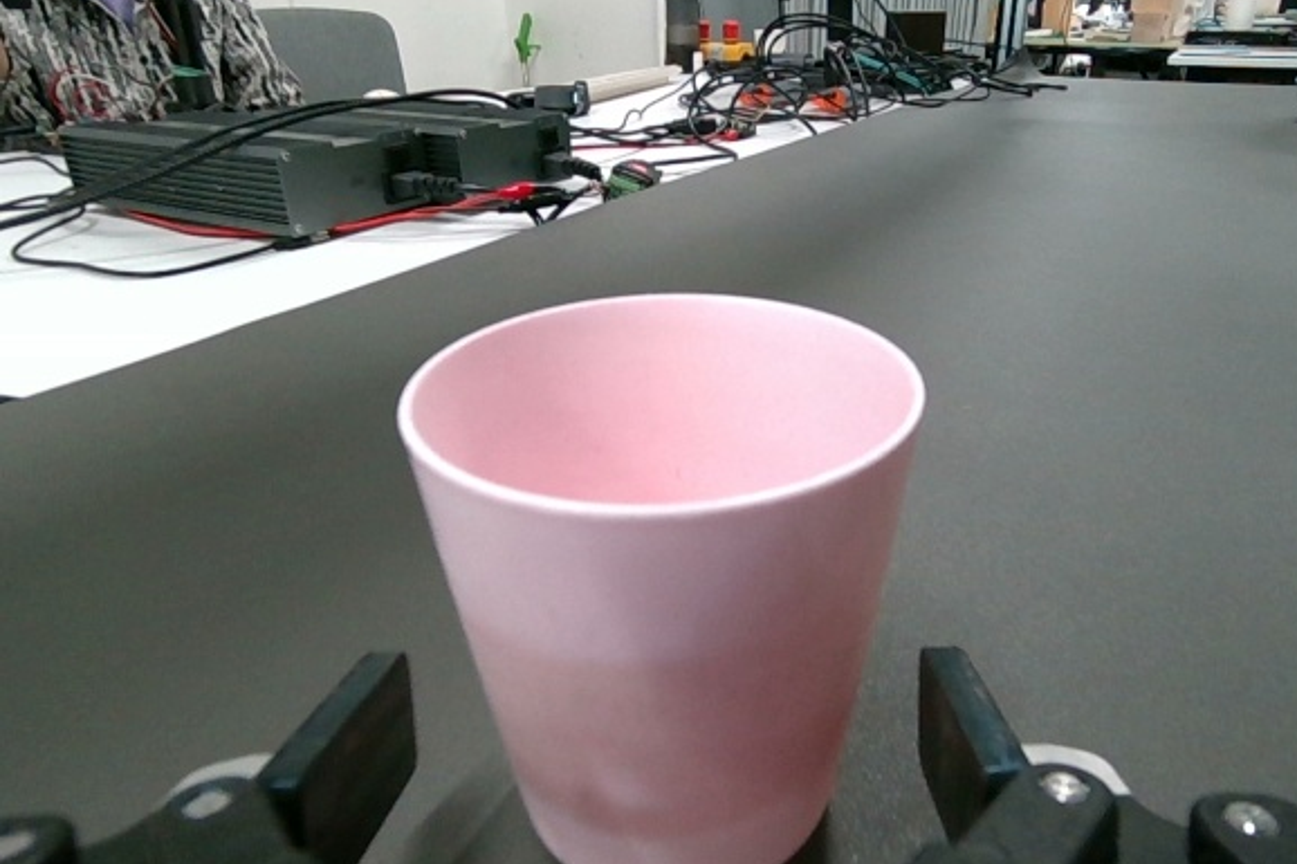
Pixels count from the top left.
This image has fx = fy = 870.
**Question:** I'm curious how wide the pink cup at (660,476) is.
A: 19.6 cm
B: 3.5 cm
C: 11.0 cm
D: 6.2 cm
**Answer:** D

**Question:** What is the real-world size of the pink cup at (660,476) at its longest?
A: 3.1 cm
B: 5.5 cm
C: 9.8 cm
**Answer:** C

**Question:** what is distance of the pink cup at (660,476) to the camera
A: 16.5 cm
B: 3.8 cm
C: 7.9 cm
**Answer:** A

